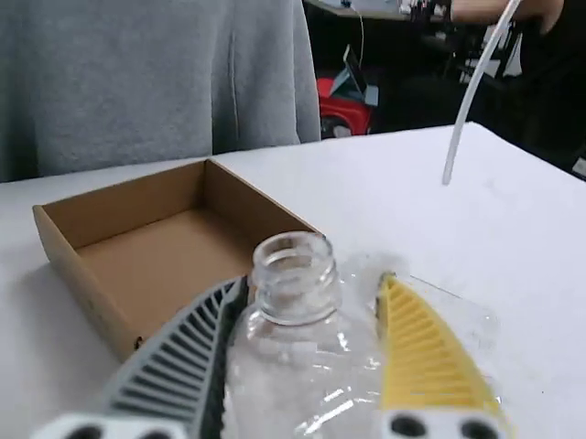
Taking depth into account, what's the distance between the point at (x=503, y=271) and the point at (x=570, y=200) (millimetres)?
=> Close to 242 mm.
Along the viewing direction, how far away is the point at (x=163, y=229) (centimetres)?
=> Roughly 39.2 cm from the viewpoint.
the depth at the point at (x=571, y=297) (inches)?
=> 14.9 in, roughly.
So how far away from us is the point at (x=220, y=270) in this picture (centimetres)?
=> It's roughly 35.5 cm from the lens.
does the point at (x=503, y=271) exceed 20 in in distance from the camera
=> no
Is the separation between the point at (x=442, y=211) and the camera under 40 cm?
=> no
